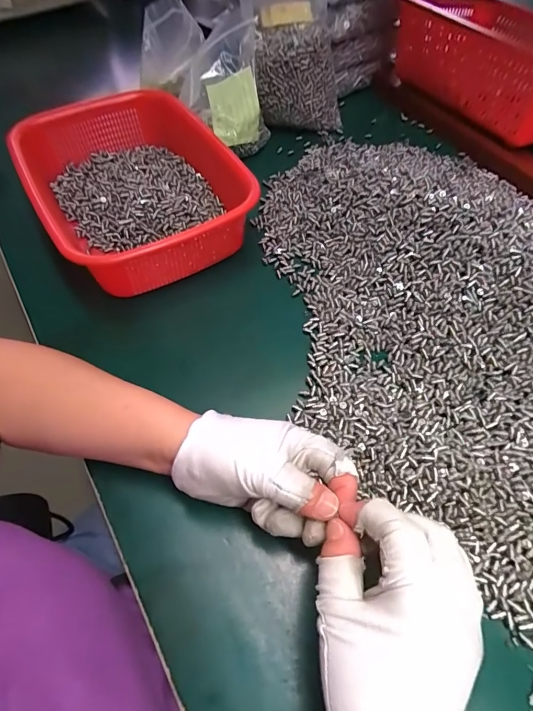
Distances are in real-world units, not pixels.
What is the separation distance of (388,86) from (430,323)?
0.484 m

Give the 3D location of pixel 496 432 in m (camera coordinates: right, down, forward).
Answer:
(0.185, 0.063, 0.322)

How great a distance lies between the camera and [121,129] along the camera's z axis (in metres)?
0.498

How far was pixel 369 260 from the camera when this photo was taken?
0.419 metres

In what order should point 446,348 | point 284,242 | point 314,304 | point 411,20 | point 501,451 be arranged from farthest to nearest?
point 411,20 > point 284,242 > point 314,304 > point 446,348 > point 501,451

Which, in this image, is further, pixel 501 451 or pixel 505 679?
pixel 501 451

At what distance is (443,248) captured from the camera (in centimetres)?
38.9

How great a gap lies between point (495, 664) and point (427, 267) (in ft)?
1.031

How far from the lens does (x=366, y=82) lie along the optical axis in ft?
2.075

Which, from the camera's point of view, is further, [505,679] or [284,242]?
[284,242]

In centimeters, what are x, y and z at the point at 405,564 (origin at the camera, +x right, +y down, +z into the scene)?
(6.7, 10.1, 19.1)

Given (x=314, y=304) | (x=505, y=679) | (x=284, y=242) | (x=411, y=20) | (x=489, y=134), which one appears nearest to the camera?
(x=505, y=679)

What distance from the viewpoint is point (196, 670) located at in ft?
0.813

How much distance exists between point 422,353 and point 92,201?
0.405 metres

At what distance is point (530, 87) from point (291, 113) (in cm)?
28.5

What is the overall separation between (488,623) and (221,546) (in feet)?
0.610

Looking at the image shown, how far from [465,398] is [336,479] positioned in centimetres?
16.4

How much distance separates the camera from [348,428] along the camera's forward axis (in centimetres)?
31.8

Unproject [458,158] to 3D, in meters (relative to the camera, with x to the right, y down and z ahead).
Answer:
(0.260, -0.266, 0.541)

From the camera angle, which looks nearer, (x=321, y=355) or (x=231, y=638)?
(x=231, y=638)

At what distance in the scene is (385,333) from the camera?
381 millimetres

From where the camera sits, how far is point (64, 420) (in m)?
0.283

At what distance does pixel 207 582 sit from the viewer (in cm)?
27.5
